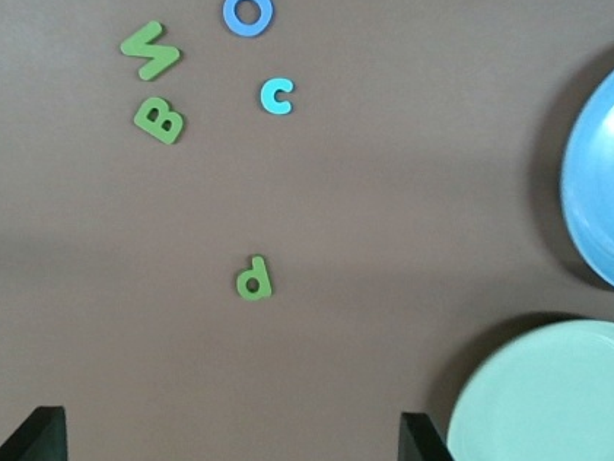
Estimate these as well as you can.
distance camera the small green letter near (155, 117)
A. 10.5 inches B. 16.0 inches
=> B.
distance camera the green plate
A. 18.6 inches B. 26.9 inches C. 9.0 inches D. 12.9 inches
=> A.
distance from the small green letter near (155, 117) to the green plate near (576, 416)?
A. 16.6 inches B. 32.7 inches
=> A.
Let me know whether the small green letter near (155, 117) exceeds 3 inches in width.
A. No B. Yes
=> A.
